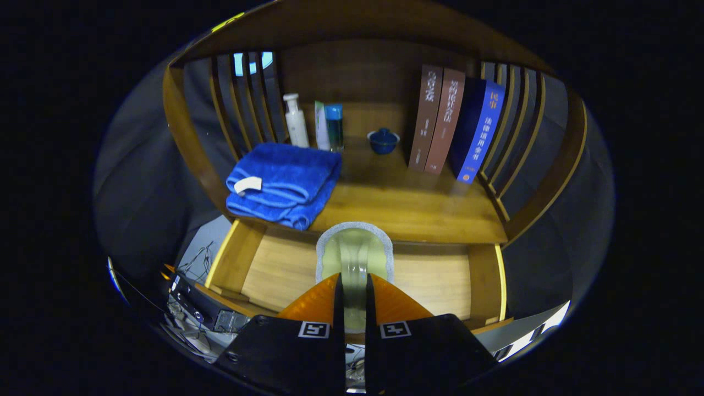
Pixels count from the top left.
Judging from the image, how far is the open drawer at (275, 269) from the surface at (282, 195)?
=> roughly 0.189 meters
What's the spatial distance between the surface at (412, 260) and the surface at (225, 157)?
=> roughly 1.263 meters
Along the viewing direction, how far away is the surface at (324, 224)?
=> roughly 0.270 meters
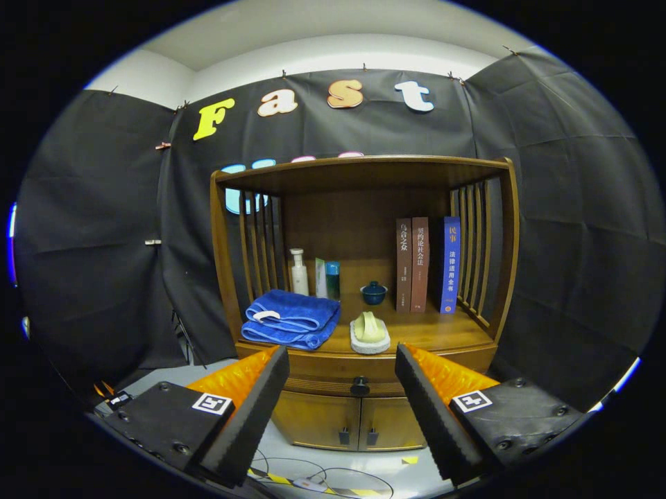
Judging from the image, how far is the folded blue towel at (291, 319) from the white bottle at (298, 272)?
=> roughly 0.204 meters
What's the spatial distance between the countertop at (434, 334) and the surface at (297, 355)?
=> roughly 0.275 meters
Along the viewing direction, how far away is the dark round knob at (360, 385)?
=> roughly 0.344 meters
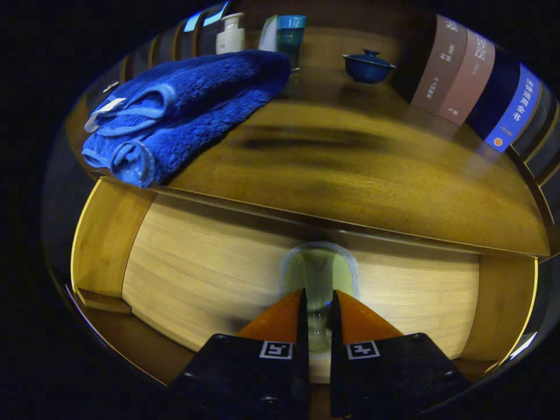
Judging from the image, how far is the surface at (382, 282) from the folded blue towel at (188, 111)?
=> roughly 0.221 meters
What's the spatial distance between the wooden countertop at (387, 187) and the surface at (200, 303)?
=> roughly 0.201 meters
Along the viewing direction, how far away is the surface at (200, 303)?
=> roughly 0.163 meters
